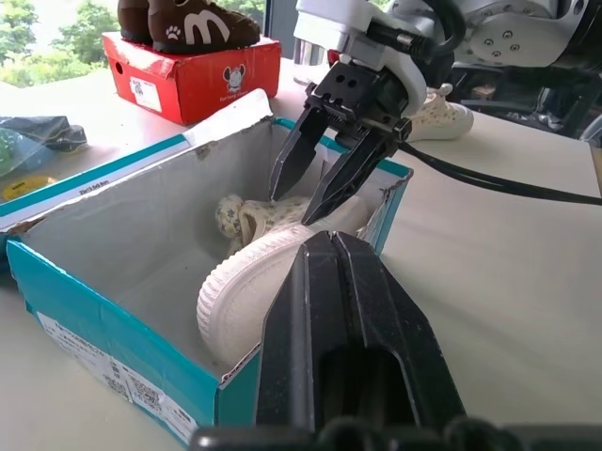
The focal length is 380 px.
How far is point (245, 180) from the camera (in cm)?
29.9
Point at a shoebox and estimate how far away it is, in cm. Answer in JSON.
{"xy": [182, 88], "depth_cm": 46.2}
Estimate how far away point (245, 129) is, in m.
0.279
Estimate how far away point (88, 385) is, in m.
0.200
